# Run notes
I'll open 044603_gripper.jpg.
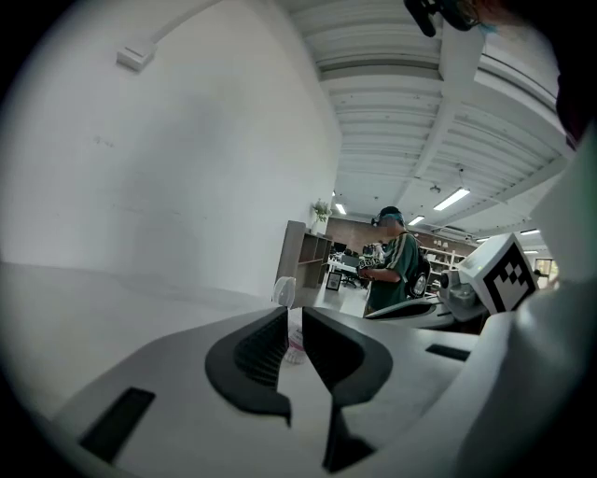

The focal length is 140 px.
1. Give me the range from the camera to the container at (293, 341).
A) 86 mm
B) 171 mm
B
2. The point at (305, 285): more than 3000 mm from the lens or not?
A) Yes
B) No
B
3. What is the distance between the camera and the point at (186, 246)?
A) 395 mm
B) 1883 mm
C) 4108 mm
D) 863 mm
A
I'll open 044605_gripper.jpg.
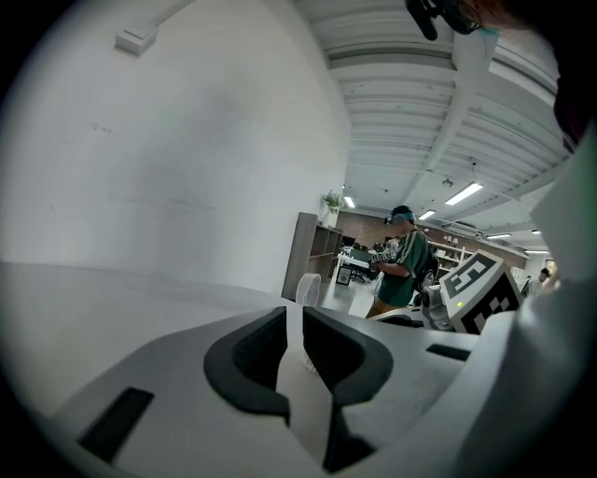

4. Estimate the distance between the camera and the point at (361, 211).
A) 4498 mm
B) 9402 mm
A
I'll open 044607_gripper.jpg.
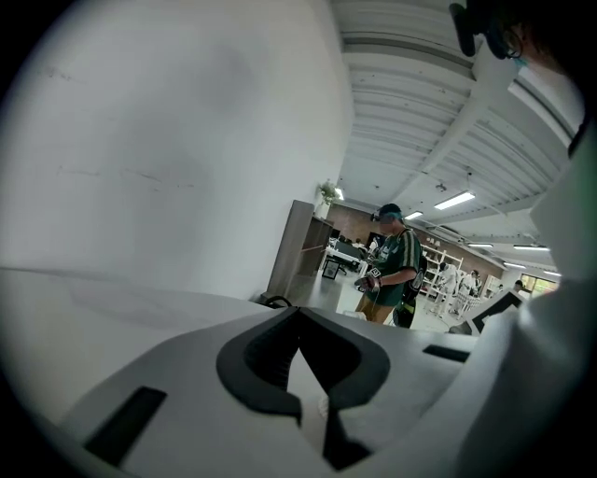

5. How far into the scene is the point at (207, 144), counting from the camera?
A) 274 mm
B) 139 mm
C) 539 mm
A
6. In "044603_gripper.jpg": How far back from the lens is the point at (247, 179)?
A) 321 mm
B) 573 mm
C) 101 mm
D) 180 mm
B
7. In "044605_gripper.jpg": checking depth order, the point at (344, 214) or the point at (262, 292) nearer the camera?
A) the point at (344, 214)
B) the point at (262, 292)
B
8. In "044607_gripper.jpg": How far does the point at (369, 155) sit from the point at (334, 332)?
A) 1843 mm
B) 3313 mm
B
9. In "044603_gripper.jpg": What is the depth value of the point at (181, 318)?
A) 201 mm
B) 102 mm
A
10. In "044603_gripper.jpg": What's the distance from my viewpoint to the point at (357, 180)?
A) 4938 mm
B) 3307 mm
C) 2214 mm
B
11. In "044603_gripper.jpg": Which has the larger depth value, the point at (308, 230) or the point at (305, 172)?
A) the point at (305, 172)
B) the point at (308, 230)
B
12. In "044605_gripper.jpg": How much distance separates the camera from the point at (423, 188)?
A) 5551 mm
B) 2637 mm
B
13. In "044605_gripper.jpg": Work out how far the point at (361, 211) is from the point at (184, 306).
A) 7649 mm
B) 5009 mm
B
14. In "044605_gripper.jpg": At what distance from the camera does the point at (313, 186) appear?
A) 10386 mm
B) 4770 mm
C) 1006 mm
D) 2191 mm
C
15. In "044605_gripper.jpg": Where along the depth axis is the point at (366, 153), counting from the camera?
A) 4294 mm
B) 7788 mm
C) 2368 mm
C
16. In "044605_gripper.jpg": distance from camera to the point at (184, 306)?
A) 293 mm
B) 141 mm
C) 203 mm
C
